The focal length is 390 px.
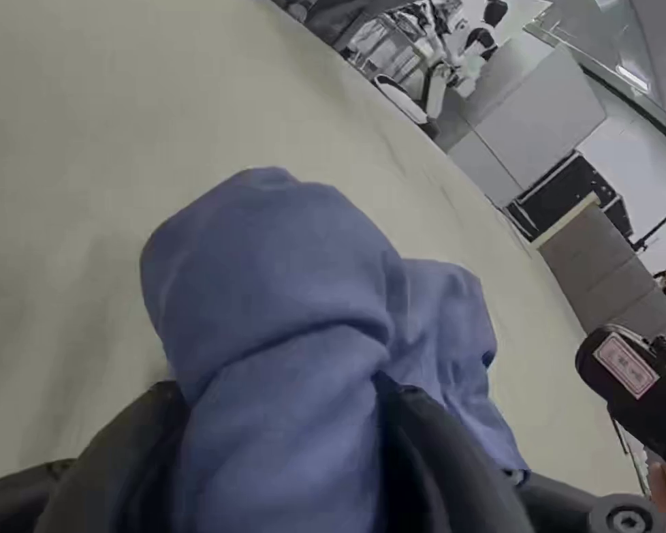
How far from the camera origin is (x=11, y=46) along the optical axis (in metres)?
0.136

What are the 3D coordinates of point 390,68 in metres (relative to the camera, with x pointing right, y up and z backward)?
(0.631, 1.991, -3.586)

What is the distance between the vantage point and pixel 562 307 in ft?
3.824

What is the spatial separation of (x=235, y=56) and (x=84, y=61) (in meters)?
0.215

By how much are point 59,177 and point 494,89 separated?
150.31 inches

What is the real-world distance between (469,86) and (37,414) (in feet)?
13.349

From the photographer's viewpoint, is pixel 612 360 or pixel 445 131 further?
pixel 445 131

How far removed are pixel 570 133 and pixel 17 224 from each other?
4142mm

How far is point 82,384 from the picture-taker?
0.320ft

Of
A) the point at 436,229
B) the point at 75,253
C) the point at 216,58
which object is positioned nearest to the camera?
the point at 75,253

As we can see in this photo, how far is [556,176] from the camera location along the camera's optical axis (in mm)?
4442

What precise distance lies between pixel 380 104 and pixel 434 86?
2.510 m

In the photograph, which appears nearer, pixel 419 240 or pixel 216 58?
pixel 216 58

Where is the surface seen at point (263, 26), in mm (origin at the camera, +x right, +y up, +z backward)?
(-106, 388, -541)

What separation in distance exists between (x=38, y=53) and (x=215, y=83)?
159 mm

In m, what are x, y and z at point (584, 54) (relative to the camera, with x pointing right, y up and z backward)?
(5.457, 4.124, -6.251)

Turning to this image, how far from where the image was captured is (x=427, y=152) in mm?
881

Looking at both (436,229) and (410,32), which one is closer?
(436,229)

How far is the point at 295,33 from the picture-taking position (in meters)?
0.698

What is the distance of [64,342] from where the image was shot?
10.0cm

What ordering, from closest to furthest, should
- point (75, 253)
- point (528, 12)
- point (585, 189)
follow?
point (75, 253)
point (528, 12)
point (585, 189)

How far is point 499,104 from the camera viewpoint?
3.075 metres

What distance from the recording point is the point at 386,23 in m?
3.398
